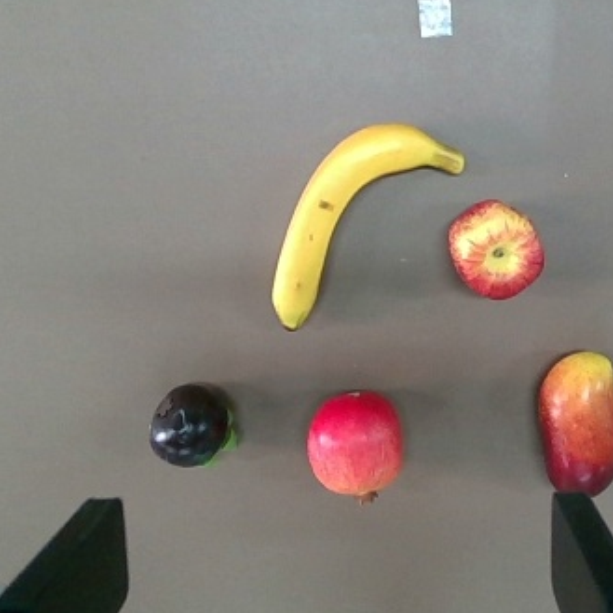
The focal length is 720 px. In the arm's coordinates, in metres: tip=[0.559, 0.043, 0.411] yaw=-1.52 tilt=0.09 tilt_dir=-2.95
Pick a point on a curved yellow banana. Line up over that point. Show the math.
Curved yellow banana: at (336, 211)
Where the gripper would land: (370, 223)
Offset right in the picture ≈ -0.024 m
Offset up in the picture ≈ 0.015 m
Picture right, in the arm's axes = (cos(yaw), sin(yaw)) = (cos(-1.52), sin(-1.52)) = (0.051, -0.999)
Picture up, in the arm's axes = (-sin(yaw), cos(yaw)) = (0.999, 0.051)
Move = offset right × picture right + offset up × picture up = -0.024 × (0.051, -0.999) + 0.015 × (0.999, 0.051) = (0.014, 0.025) m
Target = tip + move = (0.559, 0.043) + (0.014, 0.025) = (0.573, 0.068) m
Distance to move = √(0.014² + 0.025²) = 0.029 m
Lined up before the move (within 0.02 m)? 0.029 ≥ 0.02, so no
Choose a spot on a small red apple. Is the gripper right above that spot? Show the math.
Small red apple: at (498, 246)
Where the gripper would land: (370, 223)
Offset right in the picture ≈ 0.094 m
Offset up in the picture ≈ -0.010 m
Picture right, in the arm's axes = (cos(yaw), sin(yaw)) = (cos(-1.52), sin(-1.52)) = (0.051, -0.999)
Picture up, in the arm's axes = (-sin(yaw), cos(yaw)) = (0.999, 0.051)
Move = offset right × picture right + offset up × picture up = 0.094 × (0.051, -0.999) + (-0.010) × (0.999, 0.051) = (-0.005, -0.094) m
Target = tip + move = (0.559, 0.043) + (-0.005, -0.094) = (0.554, -0.051) m
Distance to move = √((-0.005)² + (-0.094)²) = 0.094 m
Lined up (within 0.02 m)? 0.094 ≥ 0.02, so no
